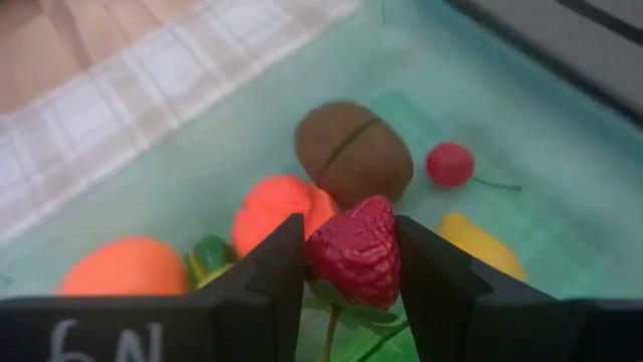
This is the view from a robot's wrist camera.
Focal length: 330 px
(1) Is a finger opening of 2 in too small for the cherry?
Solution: nope
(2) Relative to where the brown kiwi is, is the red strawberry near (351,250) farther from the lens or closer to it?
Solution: closer
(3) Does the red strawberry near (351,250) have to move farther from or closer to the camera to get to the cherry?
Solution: farther
